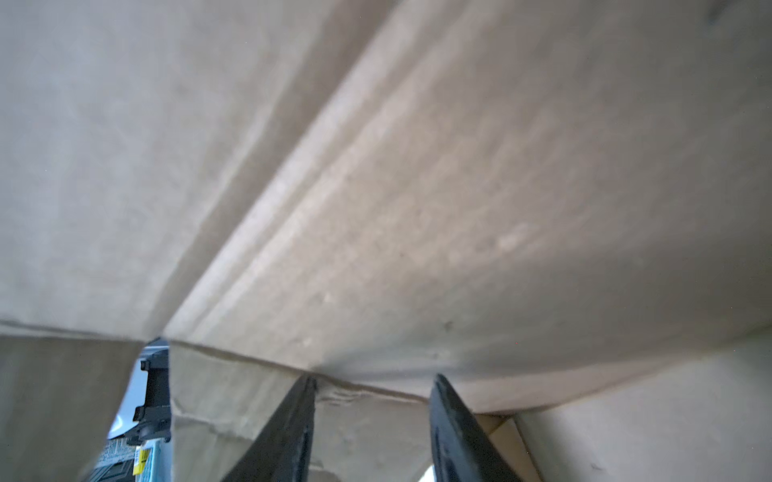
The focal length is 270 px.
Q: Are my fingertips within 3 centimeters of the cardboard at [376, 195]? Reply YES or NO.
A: NO
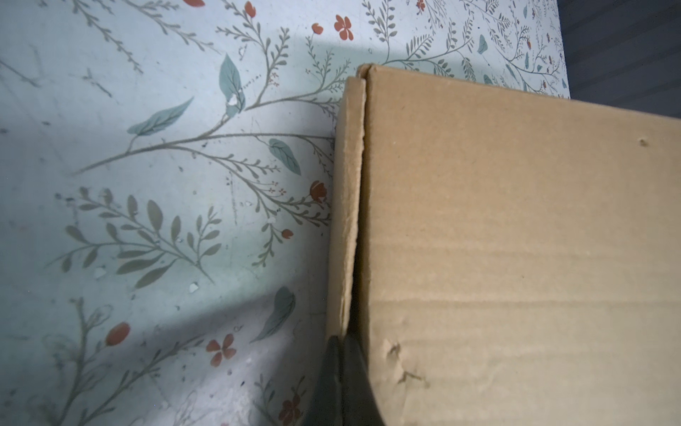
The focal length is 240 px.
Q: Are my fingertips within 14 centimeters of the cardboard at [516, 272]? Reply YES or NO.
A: YES
